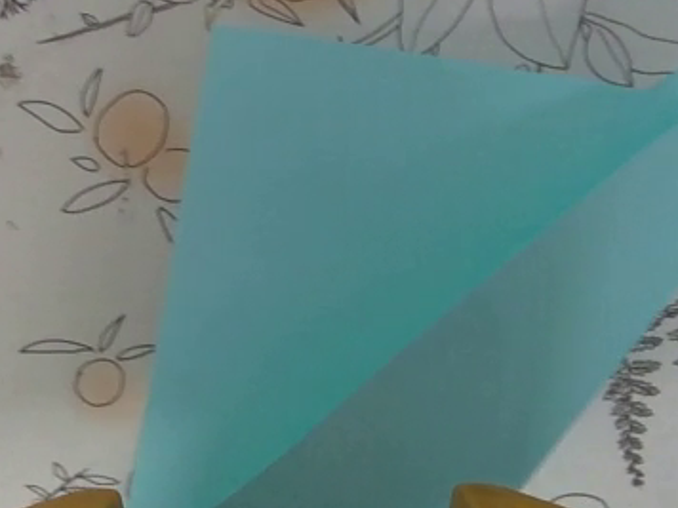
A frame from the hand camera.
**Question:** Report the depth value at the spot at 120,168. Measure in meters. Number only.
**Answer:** 0.120

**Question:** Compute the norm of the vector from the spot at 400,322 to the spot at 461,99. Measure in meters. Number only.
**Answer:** 0.036

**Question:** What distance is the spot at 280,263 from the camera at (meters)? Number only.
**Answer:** 0.120

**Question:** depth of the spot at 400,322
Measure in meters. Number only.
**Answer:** 0.121

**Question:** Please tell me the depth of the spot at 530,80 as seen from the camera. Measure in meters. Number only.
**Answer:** 0.123

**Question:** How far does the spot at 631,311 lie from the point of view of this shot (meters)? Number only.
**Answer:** 0.125

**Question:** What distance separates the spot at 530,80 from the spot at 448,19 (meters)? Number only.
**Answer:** 0.016

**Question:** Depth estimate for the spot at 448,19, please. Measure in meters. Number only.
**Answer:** 0.121

